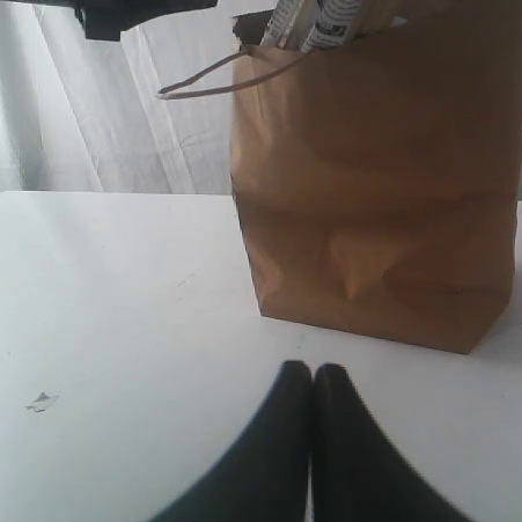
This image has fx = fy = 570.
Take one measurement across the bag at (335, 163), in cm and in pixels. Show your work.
Physical span ≈ 23.7 cm
Opposite edges: (233, 155), (518, 178)
Apparent span = sqrt((518 - 233)^2 + (178 - 155)^2) = 286 px
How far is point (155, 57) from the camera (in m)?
1.051
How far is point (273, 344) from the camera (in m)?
0.531
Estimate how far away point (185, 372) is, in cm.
51.7
